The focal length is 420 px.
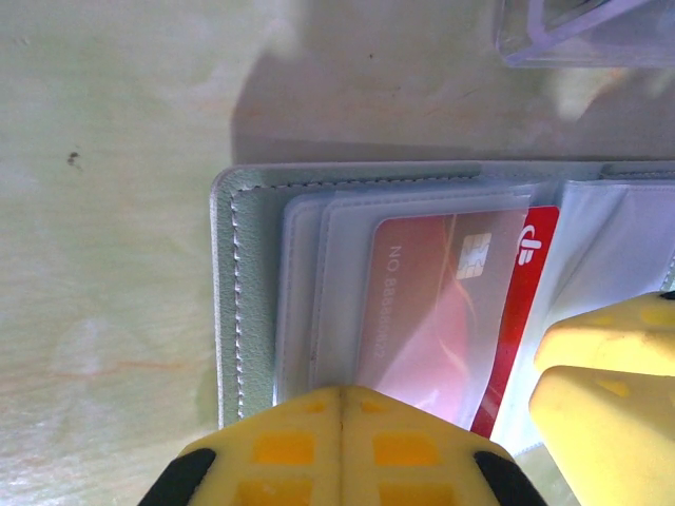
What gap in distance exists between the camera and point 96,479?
0.276 ft

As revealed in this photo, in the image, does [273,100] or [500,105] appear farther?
[500,105]

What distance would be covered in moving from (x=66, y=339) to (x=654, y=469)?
104 mm

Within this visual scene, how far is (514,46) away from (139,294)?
8.8 centimetres

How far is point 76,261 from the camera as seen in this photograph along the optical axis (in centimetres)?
6.6

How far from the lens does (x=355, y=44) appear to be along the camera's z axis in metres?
0.072

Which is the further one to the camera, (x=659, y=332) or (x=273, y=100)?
(x=659, y=332)

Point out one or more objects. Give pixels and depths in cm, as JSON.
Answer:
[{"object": "card holder", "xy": [248, 286], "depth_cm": 7.9}]

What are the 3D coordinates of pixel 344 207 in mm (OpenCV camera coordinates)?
(1, -8, 74)

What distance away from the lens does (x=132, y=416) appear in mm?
82

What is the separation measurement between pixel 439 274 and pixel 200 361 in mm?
53

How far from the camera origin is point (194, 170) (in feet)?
0.225

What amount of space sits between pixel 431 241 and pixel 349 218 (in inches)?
0.83

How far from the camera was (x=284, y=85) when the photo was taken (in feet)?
0.227

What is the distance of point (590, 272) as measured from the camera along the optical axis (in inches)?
4.72

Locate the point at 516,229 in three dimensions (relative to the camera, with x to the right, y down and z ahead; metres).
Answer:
(0.042, -0.005, 0.096)

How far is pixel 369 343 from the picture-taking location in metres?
0.089
